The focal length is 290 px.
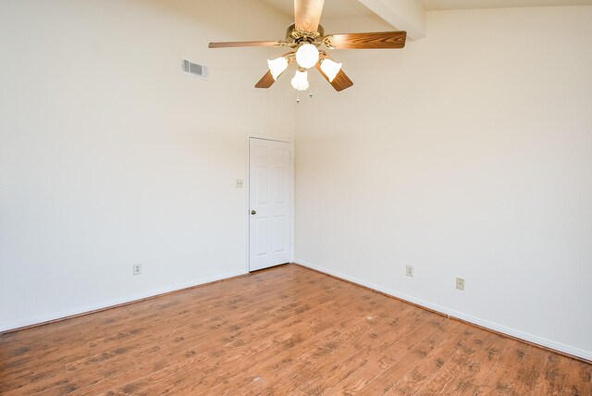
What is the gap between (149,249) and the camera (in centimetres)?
341

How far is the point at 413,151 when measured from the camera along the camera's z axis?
3.33 m

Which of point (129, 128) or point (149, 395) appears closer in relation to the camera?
point (149, 395)

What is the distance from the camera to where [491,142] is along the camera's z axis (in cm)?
275

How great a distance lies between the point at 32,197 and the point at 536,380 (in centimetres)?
437

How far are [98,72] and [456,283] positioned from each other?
4248 mm

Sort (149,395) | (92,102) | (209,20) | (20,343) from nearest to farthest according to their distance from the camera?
1. (149,395)
2. (20,343)
3. (92,102)
4. (209,20)

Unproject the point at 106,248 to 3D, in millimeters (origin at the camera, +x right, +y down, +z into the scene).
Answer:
(-2000, 533, 3107)

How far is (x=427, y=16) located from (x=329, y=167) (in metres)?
2.09

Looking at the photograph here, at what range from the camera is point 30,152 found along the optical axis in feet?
8.73

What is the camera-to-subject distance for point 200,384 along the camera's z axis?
6.60ft

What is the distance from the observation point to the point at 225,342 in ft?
8.27

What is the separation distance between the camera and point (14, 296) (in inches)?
104

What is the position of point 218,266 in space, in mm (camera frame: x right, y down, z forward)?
(-1060, 945, 4031)

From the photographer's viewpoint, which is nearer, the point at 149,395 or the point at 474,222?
the point at 149,395

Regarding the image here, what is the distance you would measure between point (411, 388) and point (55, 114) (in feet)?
12.4

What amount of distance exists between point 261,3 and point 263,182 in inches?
100

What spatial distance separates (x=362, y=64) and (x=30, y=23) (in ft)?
11.3

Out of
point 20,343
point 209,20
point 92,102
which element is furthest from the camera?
point 209,20

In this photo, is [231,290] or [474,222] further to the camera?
[231,290]

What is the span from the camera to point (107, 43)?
3006 mm

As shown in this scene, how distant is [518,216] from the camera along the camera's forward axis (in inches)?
104

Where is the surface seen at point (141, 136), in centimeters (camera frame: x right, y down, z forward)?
(-172, -69, 328)
